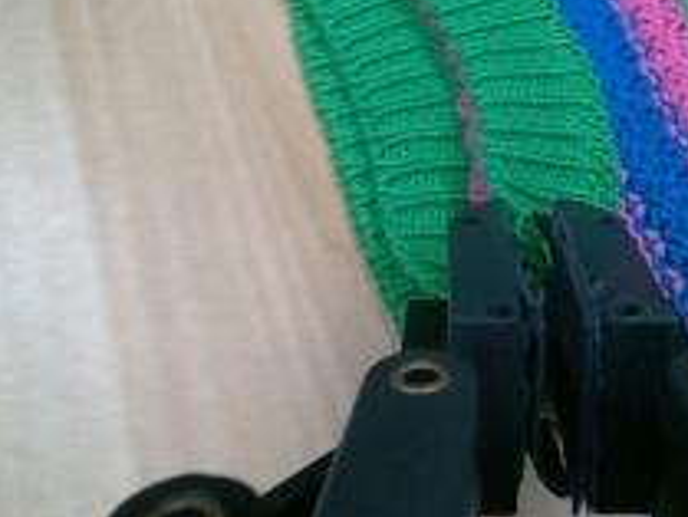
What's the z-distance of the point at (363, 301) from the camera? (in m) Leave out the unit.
0.117

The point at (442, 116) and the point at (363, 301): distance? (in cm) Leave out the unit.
3.2

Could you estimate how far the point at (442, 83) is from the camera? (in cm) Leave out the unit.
11.6

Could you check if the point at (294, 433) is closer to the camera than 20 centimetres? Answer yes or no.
yes

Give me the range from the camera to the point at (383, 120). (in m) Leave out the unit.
0.114

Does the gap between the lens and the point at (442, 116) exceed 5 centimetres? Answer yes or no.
yes

